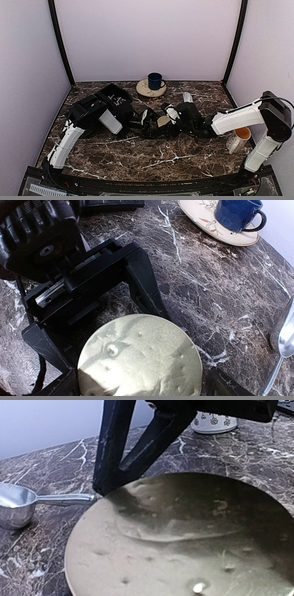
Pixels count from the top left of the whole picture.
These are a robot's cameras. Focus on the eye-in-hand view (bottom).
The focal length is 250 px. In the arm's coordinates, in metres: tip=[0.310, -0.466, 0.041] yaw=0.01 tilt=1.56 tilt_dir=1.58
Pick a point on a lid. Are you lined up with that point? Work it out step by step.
Lid: pixel (184, 552)
Where the gripper would land if it went straight down: (188, 595)
Gap right in the picture: about 0.002 m
Gap up in the picture: about -0.006 m (as if seen from straight overhead; perspective puts the point's pixel above the landing spot)
Picture right, in the arm's axes = (cos(yaw), sin(yaw)) = (cos(0.01), sin(0.01)) = (1.000, 0.010)
Picture up, in the arm's axes = (-sin(yaw), cos(yaw)) = (-0.010, 1.000)
Move = gap right * picture right + gap up * picture up = 0.002 * (1.000, 0.010) + (-0.006) * (-0.010, 1.000) = (0.002, -0.006) m
New position = tip + move = (0.310, -0.466) + (0.002, -0.006) = (0.312, -0.472) m
Distance to move = sqrt(0.002^2 + (-0.006)^2) = 0.006 m
Lined up (within 0.02 m)? 0.006 < 0.02, so yes
